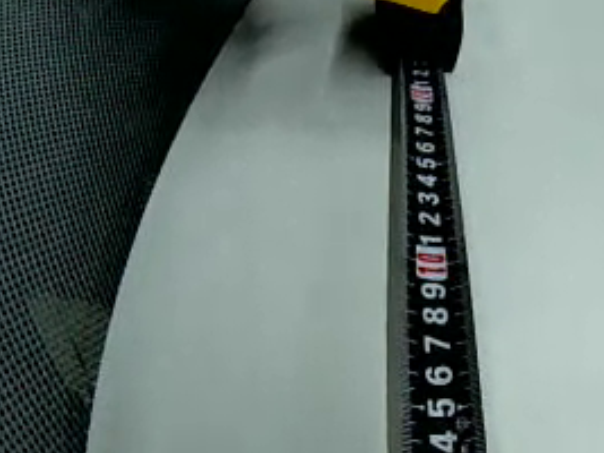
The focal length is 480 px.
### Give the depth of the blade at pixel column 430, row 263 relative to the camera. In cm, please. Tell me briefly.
That's 15.2 centimetres.

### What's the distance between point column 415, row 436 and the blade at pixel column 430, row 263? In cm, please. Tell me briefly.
That's roughly 6.0 centimetres.

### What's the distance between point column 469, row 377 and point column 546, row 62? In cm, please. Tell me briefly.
Estimated: 18.7 centimetres.

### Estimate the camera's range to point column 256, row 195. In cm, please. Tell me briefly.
20.5 centimetres.

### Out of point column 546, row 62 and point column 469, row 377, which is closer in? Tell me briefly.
Point column 469, row 377 is closer.

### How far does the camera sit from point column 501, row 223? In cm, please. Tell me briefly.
Its depth is about 16.8 centimetres.

